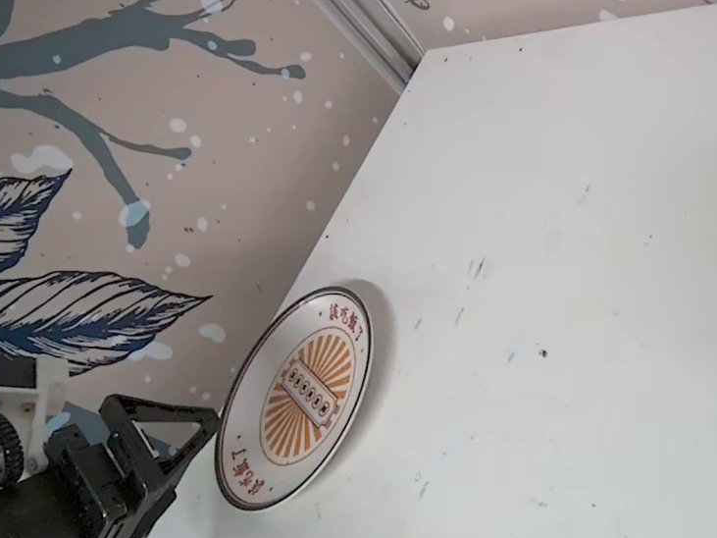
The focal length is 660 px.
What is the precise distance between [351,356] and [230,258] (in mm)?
233

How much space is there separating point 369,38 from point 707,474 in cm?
56.5

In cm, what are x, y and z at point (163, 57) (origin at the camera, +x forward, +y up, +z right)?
(64.5, 17.8, -17.2)

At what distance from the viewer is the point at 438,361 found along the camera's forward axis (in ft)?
1.48

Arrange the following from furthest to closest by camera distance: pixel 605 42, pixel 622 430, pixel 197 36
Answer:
pixel 197 36
pixel 605 42
pixel 622 430

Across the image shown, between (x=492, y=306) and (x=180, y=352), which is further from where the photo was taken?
(x=180, y=352)

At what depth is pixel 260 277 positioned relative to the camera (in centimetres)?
71.8

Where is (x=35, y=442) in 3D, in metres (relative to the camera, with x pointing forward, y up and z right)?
(0.434, -0.102, -0.196)

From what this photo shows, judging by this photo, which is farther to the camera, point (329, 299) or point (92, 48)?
point (92, 48)

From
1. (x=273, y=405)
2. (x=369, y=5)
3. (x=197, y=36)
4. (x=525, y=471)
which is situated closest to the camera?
(x=525, y=471)

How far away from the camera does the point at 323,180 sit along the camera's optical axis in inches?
29.20

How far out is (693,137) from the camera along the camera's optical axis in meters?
0.39

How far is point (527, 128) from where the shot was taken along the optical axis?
1.682 feet

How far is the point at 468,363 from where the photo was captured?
430 mm

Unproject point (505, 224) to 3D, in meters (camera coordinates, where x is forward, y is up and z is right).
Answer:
(0.474, 0.029, 0.110)

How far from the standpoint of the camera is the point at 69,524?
16.23 inches

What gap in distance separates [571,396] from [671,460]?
0.07 metres

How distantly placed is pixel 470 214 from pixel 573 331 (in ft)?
0.51

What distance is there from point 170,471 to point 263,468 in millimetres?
115

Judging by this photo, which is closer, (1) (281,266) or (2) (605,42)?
(2) (605,42)

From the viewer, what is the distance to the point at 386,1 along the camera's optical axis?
2.297ft

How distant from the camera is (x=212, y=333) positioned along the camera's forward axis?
2.298 ft

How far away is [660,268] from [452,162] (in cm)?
23.9
